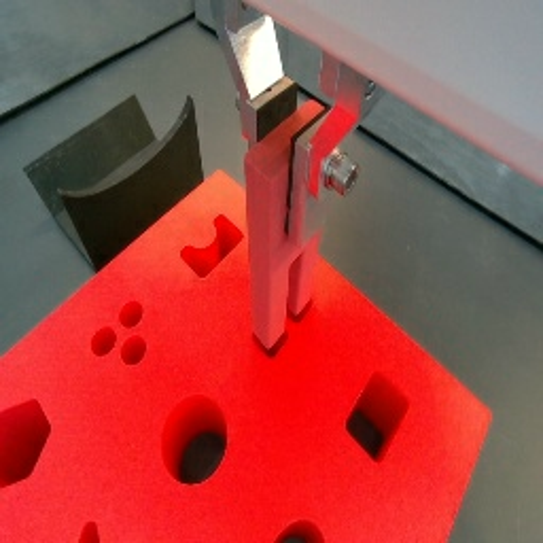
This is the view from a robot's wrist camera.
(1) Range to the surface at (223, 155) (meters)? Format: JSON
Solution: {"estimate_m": 0.353}
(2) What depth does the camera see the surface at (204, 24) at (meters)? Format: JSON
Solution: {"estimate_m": 0.474}
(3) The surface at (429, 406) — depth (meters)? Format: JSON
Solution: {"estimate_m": 0.186}
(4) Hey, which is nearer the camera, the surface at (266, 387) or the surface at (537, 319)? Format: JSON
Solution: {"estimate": "surface at (266, 387)"}
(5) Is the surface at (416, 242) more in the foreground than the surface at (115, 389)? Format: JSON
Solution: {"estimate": false}
